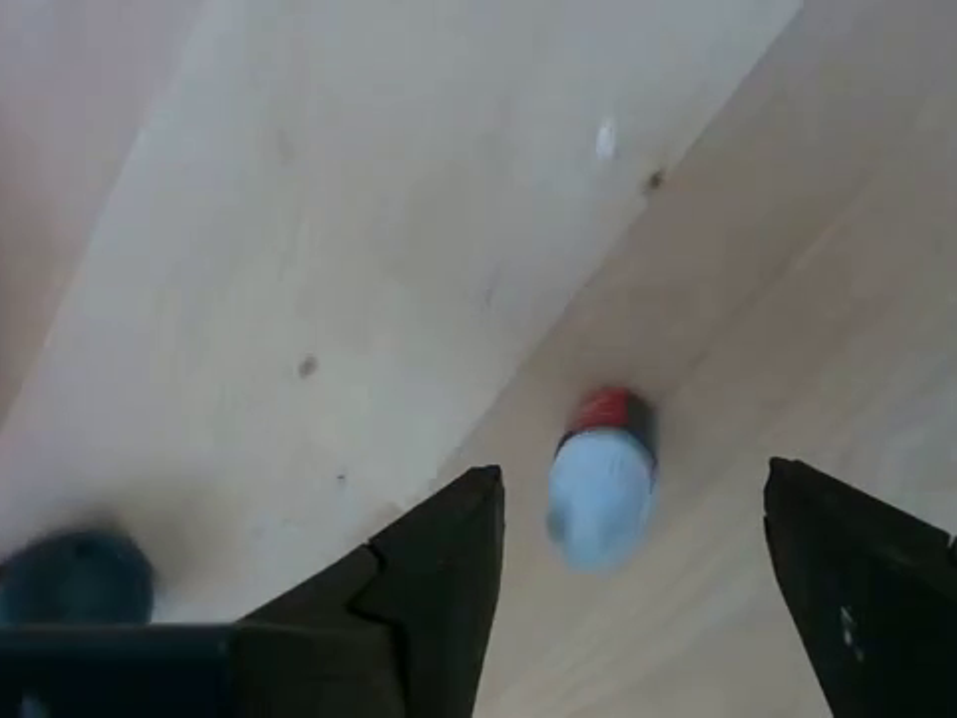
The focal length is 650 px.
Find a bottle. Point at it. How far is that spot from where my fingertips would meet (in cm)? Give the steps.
Where the fingertips would meet: at (629, 478), depth ≈ 11.0 cm
Bottle: at (601, 479), depth ≈ 11.1 cm
Ahead = object depth - fingertip depth = 11.1 - 11.0 = 0.1 cm
Right of the fingertips ≈ -0.5 cm
Down from the fingertips ≈ 0.1 cm
Total distance = √(ahead² + right² + down²) = √(0.1² + (-0.5)² + 0.1²) = 0.5 cm
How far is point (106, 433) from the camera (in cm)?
15.3
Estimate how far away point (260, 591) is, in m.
0.160
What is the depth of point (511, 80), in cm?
11.9
